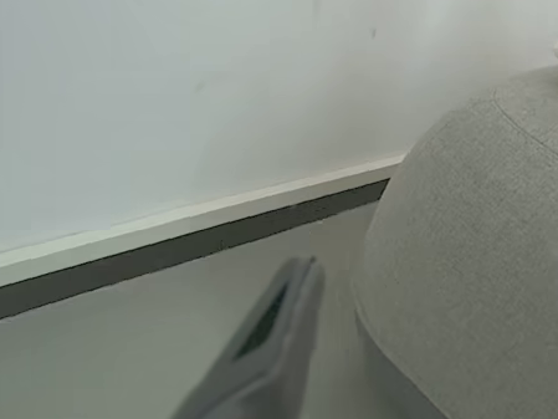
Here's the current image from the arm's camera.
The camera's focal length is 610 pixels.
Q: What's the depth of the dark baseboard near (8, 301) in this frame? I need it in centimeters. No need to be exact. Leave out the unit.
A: 59
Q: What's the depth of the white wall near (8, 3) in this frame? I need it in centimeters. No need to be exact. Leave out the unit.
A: 44
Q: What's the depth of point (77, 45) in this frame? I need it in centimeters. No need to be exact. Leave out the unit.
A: 49
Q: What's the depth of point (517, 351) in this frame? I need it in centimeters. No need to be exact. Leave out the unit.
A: 38
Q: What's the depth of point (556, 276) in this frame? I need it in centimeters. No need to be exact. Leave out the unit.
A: 35
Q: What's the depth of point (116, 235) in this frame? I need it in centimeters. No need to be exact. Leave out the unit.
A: 61
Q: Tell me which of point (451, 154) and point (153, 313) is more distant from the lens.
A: point (153, 313)
